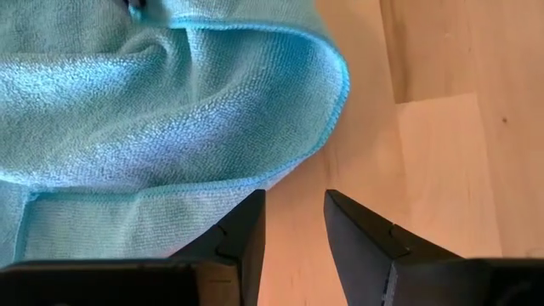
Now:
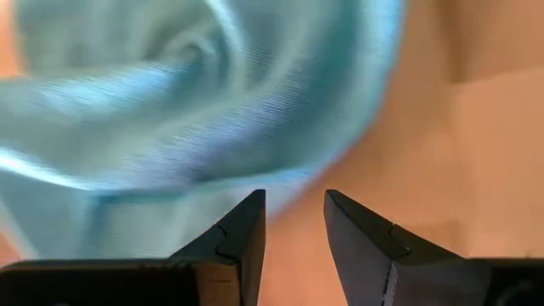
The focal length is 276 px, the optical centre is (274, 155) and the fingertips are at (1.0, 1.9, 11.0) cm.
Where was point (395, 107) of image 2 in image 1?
[344, 121]
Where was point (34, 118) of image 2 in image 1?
out of view
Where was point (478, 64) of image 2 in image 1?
[419, 88]
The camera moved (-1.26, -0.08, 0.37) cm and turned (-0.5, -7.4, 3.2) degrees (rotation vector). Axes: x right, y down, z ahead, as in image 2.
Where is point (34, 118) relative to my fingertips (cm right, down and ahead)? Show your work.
Match in image 1: out of view, so can't triangulate
Estimated depth ≈ 16.4 cm
Right of the camera ≈ -14.5 cm
Down from the camera ≈ -2.2 cm
Offset = (right, down, depth) - fingertips = (-14.5, -2.2, 16.4) - (1.0, 1.9, 11.0) = (-15.5, -4.1, 5.4) cm
Between the fingers? no
